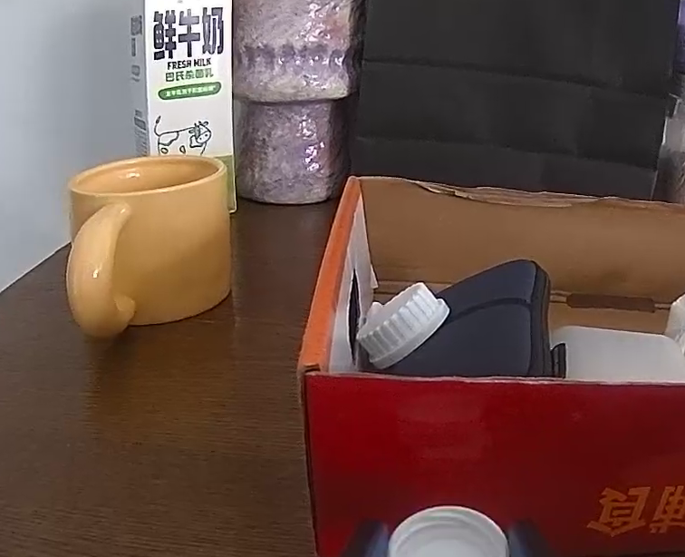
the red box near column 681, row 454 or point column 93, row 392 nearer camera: red box near column 681, row 454
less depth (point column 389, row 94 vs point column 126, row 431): point column 126, row 431
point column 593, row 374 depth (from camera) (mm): 234
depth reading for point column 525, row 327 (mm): 249
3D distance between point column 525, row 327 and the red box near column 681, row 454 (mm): 85
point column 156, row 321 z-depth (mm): 371
